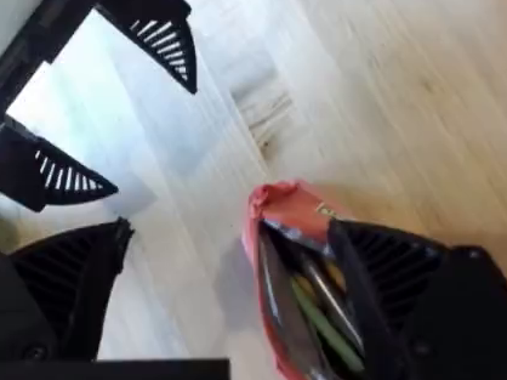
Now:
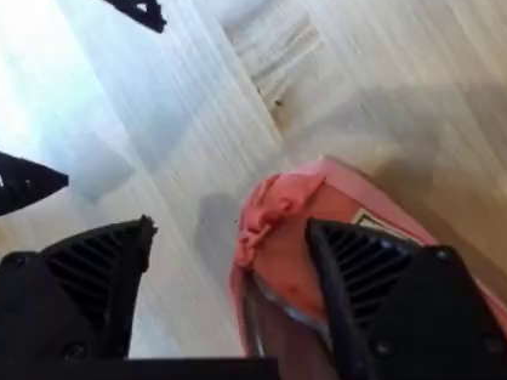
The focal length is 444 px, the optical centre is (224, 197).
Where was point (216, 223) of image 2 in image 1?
[217, 226]
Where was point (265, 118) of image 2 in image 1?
[256, 153]
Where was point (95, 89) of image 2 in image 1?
[136, 130]
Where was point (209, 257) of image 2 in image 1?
[209, 252]
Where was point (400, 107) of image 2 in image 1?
[343, 149]
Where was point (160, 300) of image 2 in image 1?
[168, 286]
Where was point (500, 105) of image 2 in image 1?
[401, 150]
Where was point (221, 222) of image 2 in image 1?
[221, 225]
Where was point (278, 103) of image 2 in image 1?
[265, 144]
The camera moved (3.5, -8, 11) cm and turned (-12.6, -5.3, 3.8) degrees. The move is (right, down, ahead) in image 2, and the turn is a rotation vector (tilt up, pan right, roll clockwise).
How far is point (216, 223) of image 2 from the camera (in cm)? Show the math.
Same point in image 1: (217, 226)
Lens distortion: small
With the camera's turn undone = (217, 226) rotated by (12.6, 5.3, -3.8) degrees = (257, 127)
Disparity in y = 127 − 223 = -96 px
Pixels from centre = 127 − 197 = -70 px
Depth = (focal length × move down − pixels from centre × move ahead) / disparity = (444 × (-8) − (-70) × 11) / (-96) = (-3552 − (-770)) / (-96) = -2782 / (-96) = 29.0 cm
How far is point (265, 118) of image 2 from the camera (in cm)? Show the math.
Same point in image 1: (256, 153)
Lens distortion: small
With the camera's turn undone = (256, 153) rotated by (12.6, 5.3, -3.8) degrees = (294, 46)
Disparity in y = 46 − 118 = -72 px
Pixels from centre = 46 − 197 = -151 px
Depth = (focal length × move down − pixels from centre × move ahead) / disparity = (444 × (-8) − (-151) × 11) / (-72) = (-3552 − (-1661)) / (-72) = -1891 / (-72) = 26.3 cm
